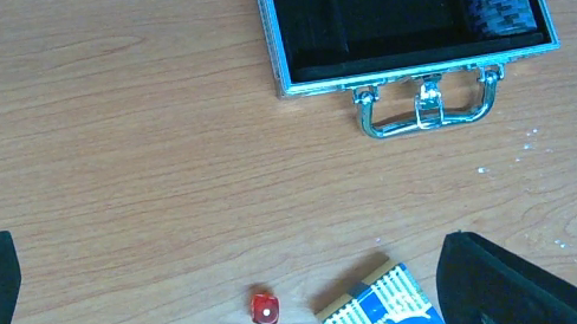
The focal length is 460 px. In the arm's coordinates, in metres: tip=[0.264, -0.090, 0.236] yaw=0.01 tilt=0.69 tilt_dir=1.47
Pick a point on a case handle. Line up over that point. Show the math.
Case handle: at (430, 115)
Where the gripper would land: (200, 227)
Error right in the picture ≈ 0.166 m
Error up in the picture ≈ 0.077 m
Picture right, in the arm's axes = (cos(yaw), sin(yaw)) = (cos(0.01), sin(0.01)) = (1.000, 0.010)
Picture up, in the arm's axes = (-sin(yaw), cos(yaw)) = (-0.010, 1.000)
Move = error right × picture right + error up × picture up = 0.166 × (1.000, 0.010) + 0.077 × (-0.010, 1.000) = (0.165, 0.079) m
New position = tip + move = (0.264, -0.090) + (0.165, 0.079) = (0.429, -0.011) m
Distance to move = √(0.165² + 0.079²) = 0.183 m
Lined up already (within 0.02 m)? 0.183 ≥ 0.02, so no
